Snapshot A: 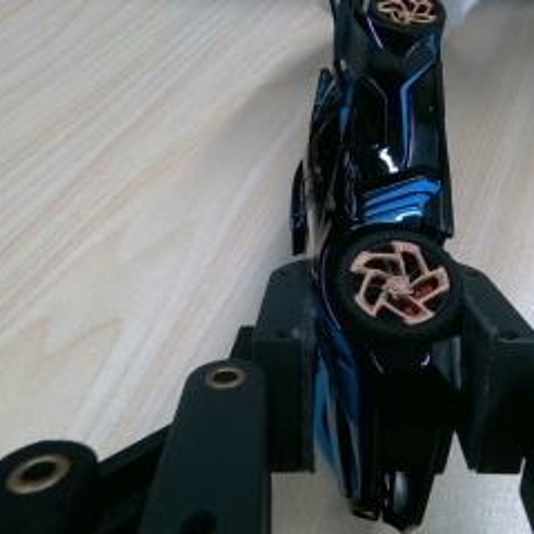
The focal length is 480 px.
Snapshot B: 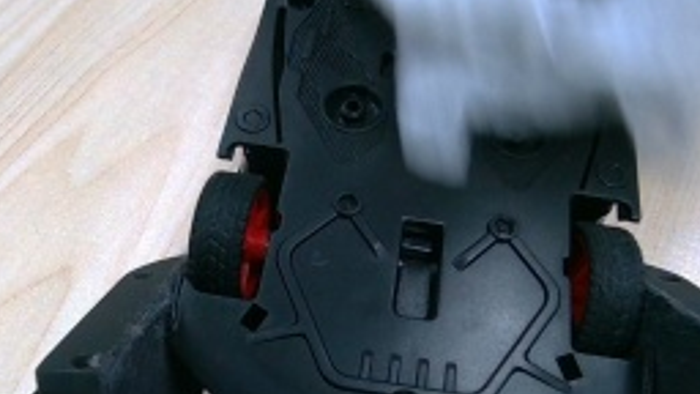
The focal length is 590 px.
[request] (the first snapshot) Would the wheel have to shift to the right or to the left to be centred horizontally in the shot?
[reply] left
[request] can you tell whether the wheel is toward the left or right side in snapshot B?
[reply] left
